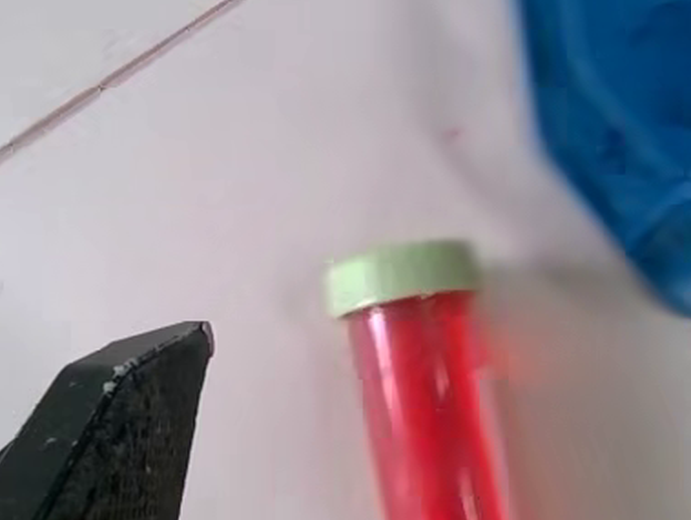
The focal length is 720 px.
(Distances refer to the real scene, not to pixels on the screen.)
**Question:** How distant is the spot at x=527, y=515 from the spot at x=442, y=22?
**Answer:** approx 5.2 in

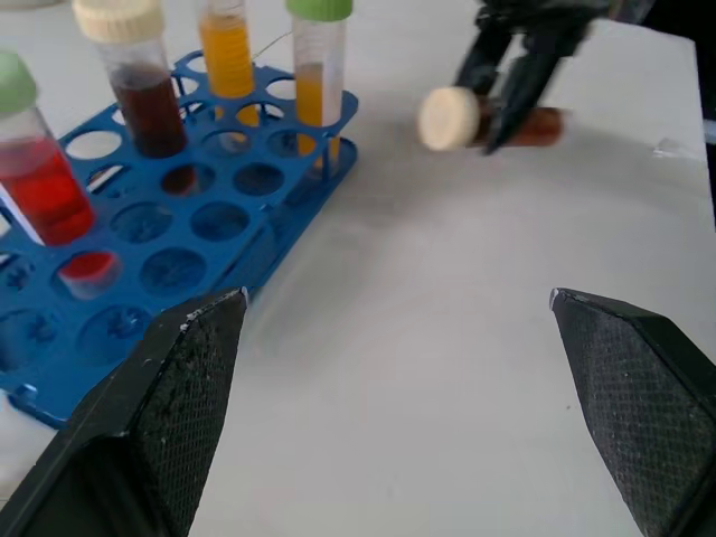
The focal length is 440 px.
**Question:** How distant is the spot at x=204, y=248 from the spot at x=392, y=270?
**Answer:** approx 4.2 in

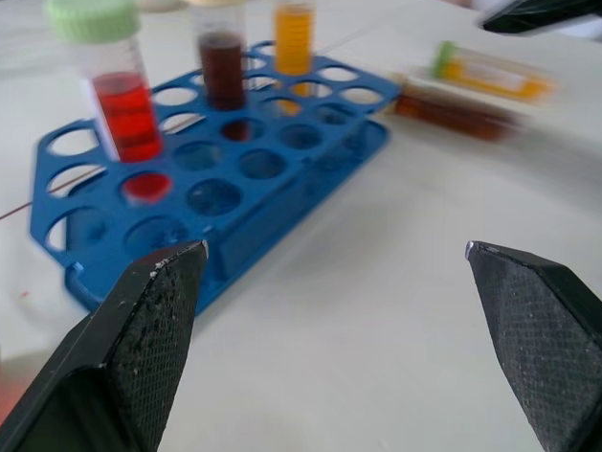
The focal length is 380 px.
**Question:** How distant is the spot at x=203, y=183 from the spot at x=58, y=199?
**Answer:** approx 2.8 in

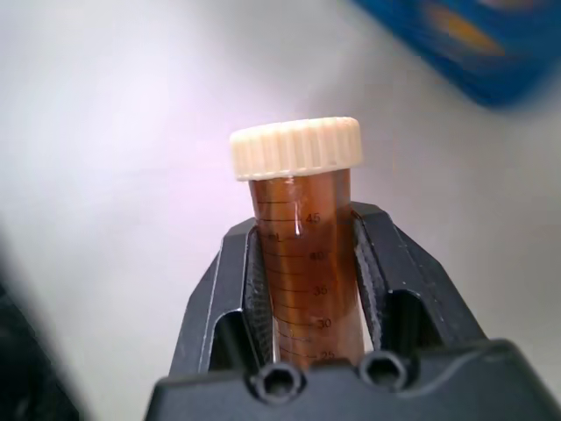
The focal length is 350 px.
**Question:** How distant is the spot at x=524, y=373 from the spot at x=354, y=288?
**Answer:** approx 1.8 in

